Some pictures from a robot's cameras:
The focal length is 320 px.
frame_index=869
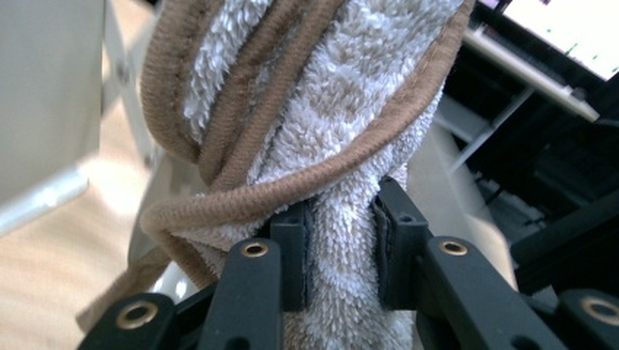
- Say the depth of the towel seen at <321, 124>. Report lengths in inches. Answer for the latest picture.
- 3.2 in
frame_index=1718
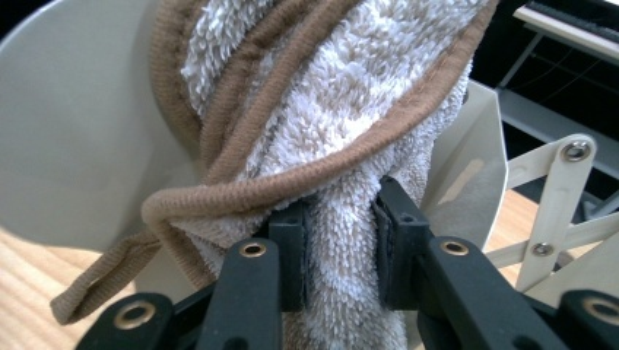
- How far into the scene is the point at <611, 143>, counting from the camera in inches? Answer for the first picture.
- 59.4 in
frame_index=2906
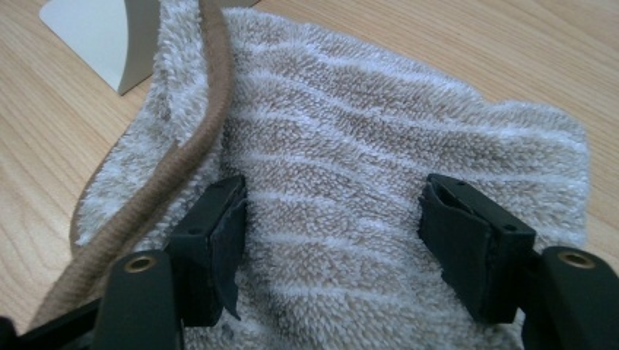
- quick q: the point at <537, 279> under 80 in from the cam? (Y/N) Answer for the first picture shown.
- Y
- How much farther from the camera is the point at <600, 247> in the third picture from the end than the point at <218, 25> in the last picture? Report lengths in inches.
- 37.0 in
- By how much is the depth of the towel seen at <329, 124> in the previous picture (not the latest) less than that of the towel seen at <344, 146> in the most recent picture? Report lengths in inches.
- 1.1 in
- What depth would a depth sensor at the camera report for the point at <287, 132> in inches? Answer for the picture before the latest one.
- 3.2 in
